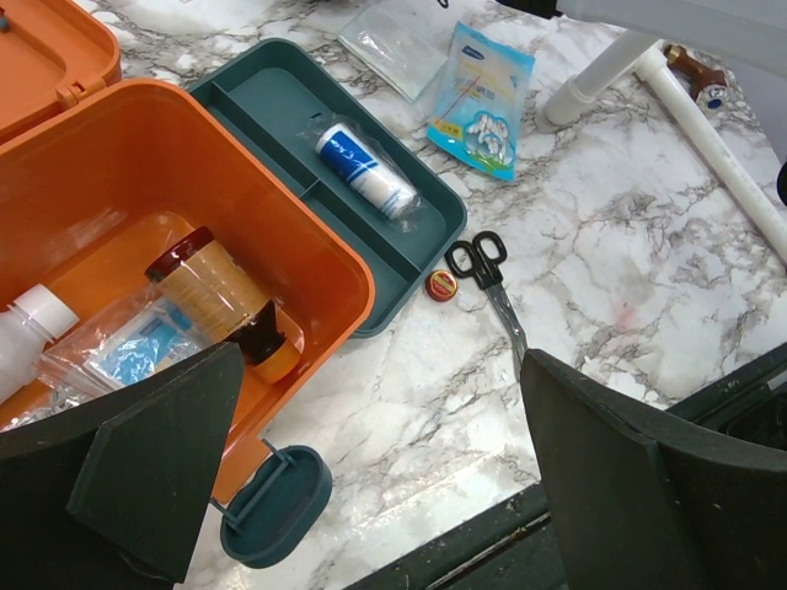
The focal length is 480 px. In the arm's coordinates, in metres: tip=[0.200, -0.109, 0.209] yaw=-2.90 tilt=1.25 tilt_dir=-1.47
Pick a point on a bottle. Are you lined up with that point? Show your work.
Bottle: at (194, 273)
Where the gripper would land if lowered vertically: (277, 422)
Gap right in the image: about -0.061 m
Gap up in the image: about 0.074 m
Image right, in the arm's axes = (cos(yaw), sin(yaw)) = (cos(-2.90), sin(-2.90)) = (-0.971, -0.239)
Image up, in the arm's axes = (-sin(yaw), cos(yaw)) = (0.239, -0.971)
Move = gap right * image right + gap up * image up = -0.061 * (-0.971, -0.239) + 0.074 * (0.239, -0.971) = (0.077, -0.057) m
Target = tip + move = (0.200, -0.109) + (0.077, -0.057) = (0.277, -0.166) m
Length of the move = sqrt(0.077^2 + (-0.057)^2) = 0.096 m
Lined up (within 0.02 m)? 0.096 >= 0.02, so no
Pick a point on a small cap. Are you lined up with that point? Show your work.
Small cap: at (39, 301)
Where the gripper would land if lowered vertically: (277, 422)
Gap right in the image: about -0.137 m
Gap up in the image: about 0.054 m
Image right, in the arm's axes = (cos(yaw), sin(yaw)) = (cos(-2.90), sin(-2.90)) = (-0.971, -0.239)
Image up, in the arm's axes = (-sin(yaw), cos(yaw)) = (0.239, -0.971)
Move = gap right * image right + gap up * image up = -0.137 * (-0.971, -0.239) + 0.054 * (0.239, -0.971) = (0.146, -0.020) m
Target = tip + move = (0.200, -0.109) + (0.146, -0.020) = (0.346, -0.129) m
Length of the move = sqrt(0.146^2 + (-0.020)^2) = 0.147 m
Lined up (within 0.02 m)? 0.147 >= 0.02, so no
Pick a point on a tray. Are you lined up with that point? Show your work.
Tray: at (266, 95)
Where the gripper would land if lowered vertically: (277, 422)
Gap right in the image: about -0.032 m
Gap up in the image: about 0.256 m
Image right, in the arm's axes = (cos(yaw), sin(yaw)) = (cos(-2.90), sin(-2.90)) = (-0.971, -0.239)
Image up, in the arm's axes = (-sin(yaw), cos(yaw)) = (0.239, -0.971)
Move = gap right * image right + gap up * image up = -0.032 * (-0.971, -0.239) + 0.256 * (0.239, -0.971) = (0.092, -0.241) m
Target = tip + move = (0.200, -0.109) + (0.092, -0.241) = (0.292, -0.350) m
Length of the move = sqrt(0.092^2 + (-0.241)^2) = 0.258 m
Lined up (within 0.02 m)? 0.258 >= 0.02, so no
